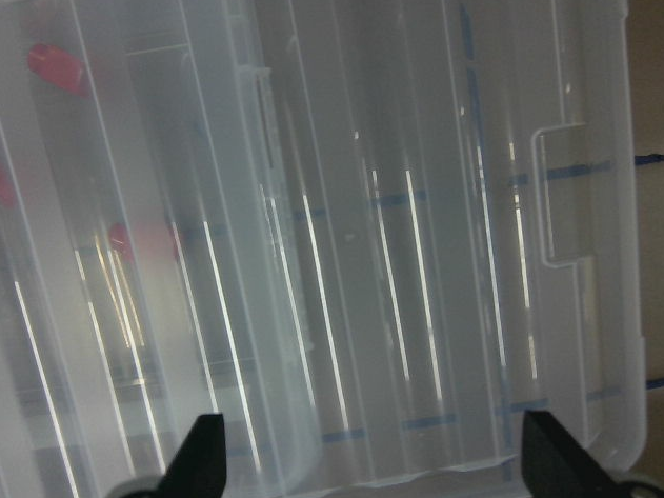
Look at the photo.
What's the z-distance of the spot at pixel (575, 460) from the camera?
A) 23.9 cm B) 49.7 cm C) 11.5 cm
C)

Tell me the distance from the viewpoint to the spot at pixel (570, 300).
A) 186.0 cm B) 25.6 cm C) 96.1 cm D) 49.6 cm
D)

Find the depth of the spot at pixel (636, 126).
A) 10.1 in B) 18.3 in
B)

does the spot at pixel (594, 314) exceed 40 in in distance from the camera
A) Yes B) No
B)

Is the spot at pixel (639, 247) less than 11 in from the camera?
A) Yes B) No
B)

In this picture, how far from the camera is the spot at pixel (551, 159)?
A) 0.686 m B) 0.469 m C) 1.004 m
B)

